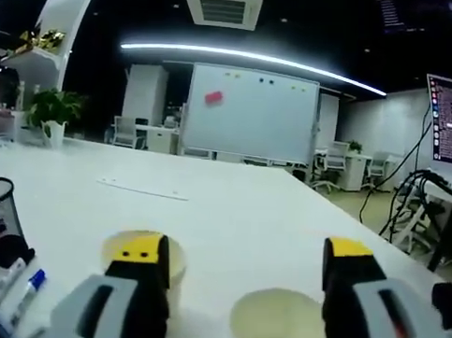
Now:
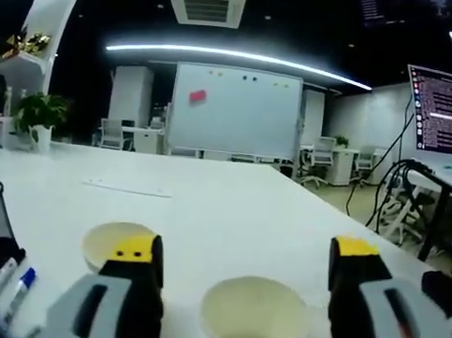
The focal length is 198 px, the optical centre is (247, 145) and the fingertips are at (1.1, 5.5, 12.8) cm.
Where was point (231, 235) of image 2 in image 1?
[246, 241]
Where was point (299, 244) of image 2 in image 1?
[314, 253]
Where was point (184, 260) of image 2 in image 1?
[201, 266]
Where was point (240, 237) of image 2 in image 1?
[255, 243]
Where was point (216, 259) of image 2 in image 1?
[232, 264]
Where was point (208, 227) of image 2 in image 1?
[223, 232]
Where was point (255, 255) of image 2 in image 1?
[270, 262]
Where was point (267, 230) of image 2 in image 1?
[281, 237]
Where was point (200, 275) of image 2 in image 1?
[217, 281]
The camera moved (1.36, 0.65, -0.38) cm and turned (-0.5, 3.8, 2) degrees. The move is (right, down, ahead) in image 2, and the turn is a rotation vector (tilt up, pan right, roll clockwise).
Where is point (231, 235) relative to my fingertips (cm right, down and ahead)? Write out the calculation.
Match in image 1: (246, 241)
Lens distortion: small
With the camera's turn undone = (246, 241) rotated by (0.5, -3.8, -2) degrees = (236, 239)
Parallax in x = 236 - 231 = 5 px, too small to triangulate
Depth ~ 33.0 cm
Right of the camera ~ -2.9 cm
Down from the camera ~ 16.5 cm
From the fingertips = (right, down, depth) - fingertips = (-2.9, 16.5, 33.0) - (1.1, 5.5, 12.8) = (-4.0, 11.0, 20.2) cm
Is that point where the fingertips would close? no
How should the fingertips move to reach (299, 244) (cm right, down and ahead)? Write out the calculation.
Match in image 1: (314, 253)
Lens distortion: too large to triangulate
Depth ~ 31.5 cm
Right of the camera ~ 9.5 cm
Down from the camera ~ 17.9 cm
From the fingertips = (right, down, depth) - fingertips = (9.5, 17.9, 31.5) - (1.1, 5.5, 12.8) = (8.4, 12.4, 18.7) cm
Is that point where the fingertips would close? no
